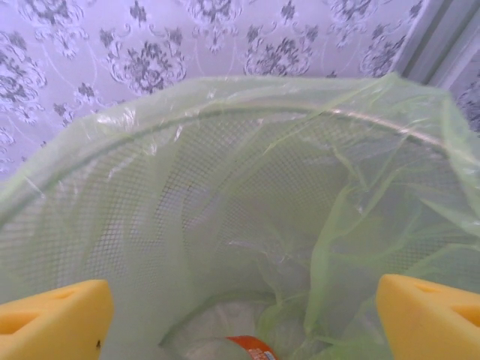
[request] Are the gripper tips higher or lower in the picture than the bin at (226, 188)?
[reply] lower
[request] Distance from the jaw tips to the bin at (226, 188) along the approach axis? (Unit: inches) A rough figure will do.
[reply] approx. 4in
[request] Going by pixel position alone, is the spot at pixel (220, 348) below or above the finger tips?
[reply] below
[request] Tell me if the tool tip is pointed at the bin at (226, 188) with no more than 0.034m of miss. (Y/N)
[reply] Y
